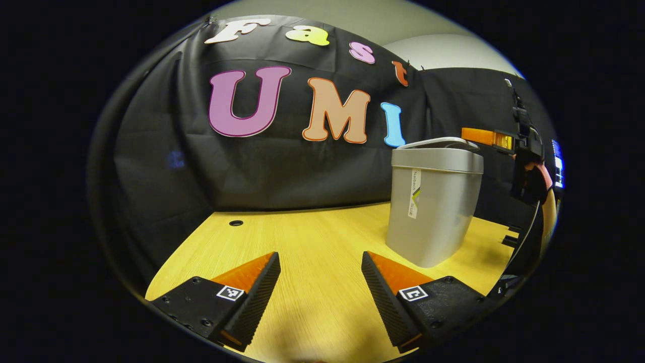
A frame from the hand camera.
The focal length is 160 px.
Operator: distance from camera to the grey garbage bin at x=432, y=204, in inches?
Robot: 9.8
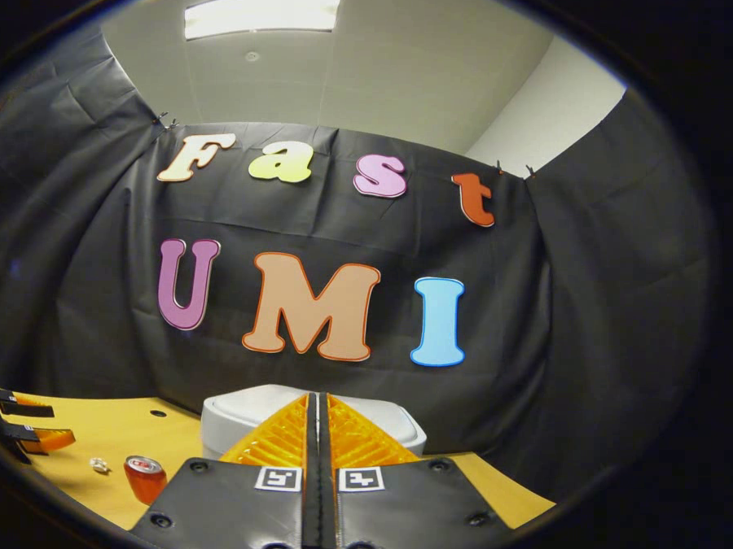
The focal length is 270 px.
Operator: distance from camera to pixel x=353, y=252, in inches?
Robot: 28.2
